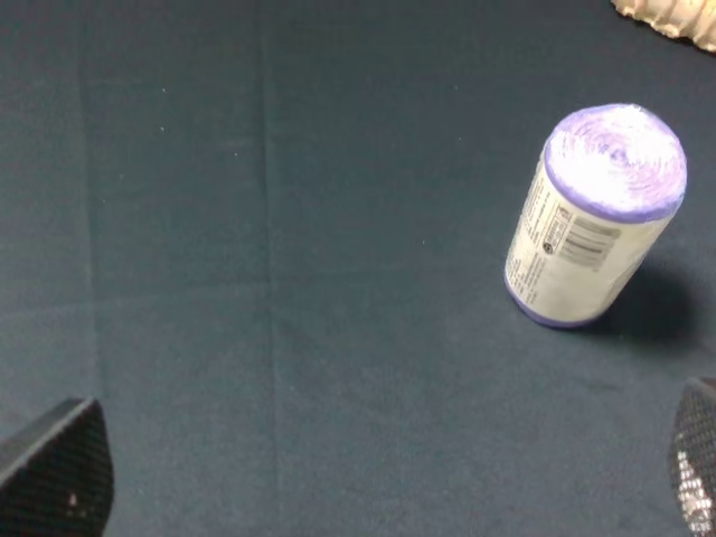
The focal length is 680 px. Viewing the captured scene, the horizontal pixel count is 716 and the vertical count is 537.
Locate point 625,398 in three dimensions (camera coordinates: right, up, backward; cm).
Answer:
(4.4, -2.1, -11.5)

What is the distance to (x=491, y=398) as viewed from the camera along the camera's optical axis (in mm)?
365

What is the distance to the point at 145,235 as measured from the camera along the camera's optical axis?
1.362 feet

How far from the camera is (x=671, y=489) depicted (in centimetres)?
10.3

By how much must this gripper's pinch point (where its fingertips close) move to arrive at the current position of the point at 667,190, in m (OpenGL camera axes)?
(0.128, 0.066, -0.174)

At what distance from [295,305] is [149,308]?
0.08 meters

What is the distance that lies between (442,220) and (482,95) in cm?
11.3

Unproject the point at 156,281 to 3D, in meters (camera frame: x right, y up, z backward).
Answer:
(-0.122, -0.005, -0.399)

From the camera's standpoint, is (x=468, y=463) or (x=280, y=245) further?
(x=280, y=245)

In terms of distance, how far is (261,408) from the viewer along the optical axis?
1.184 ft

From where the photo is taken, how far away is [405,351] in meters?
0.38

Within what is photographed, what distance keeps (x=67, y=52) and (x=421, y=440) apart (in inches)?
14.74

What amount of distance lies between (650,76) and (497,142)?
0.13 m

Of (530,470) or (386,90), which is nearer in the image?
(530,470)

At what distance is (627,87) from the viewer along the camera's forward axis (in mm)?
483

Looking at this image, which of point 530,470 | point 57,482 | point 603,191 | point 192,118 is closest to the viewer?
point 57,482

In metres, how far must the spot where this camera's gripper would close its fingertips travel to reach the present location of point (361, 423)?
0.24

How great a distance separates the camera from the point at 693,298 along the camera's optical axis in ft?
1.31

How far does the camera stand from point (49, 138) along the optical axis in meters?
0.45

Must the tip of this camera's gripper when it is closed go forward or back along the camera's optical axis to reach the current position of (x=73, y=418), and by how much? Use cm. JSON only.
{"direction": "back", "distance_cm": 2.6}

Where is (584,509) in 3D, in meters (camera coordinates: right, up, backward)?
(0.108, -0.117, -0.337)

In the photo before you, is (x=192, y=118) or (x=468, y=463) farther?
(x=192, y=118)

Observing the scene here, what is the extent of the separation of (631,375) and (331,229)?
0.19 meters

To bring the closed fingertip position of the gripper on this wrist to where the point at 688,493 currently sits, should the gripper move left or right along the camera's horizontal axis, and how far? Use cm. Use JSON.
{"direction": "right", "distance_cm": 4.5}

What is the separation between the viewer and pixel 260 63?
0.49 meters

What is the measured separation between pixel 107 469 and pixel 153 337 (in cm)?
30.4

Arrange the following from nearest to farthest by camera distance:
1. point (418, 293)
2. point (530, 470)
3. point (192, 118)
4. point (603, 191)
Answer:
point (603, 191) < point (530, 470) < point (418, 293) < point (192, 118)
